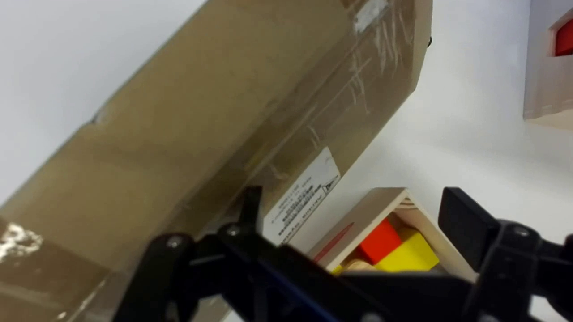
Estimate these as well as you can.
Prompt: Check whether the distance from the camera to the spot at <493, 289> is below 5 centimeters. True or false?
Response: False.

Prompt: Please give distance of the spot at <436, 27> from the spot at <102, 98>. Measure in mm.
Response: Straight line: 303 millimeters.

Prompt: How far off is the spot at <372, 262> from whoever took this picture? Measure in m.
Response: It's 0.253 meters away.

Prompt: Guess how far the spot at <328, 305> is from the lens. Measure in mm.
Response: I'd say 74 millimeters.

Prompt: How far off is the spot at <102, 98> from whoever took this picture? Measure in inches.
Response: Close to 10.6 inches.

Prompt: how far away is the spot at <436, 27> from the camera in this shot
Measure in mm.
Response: That's 309 millimeters.

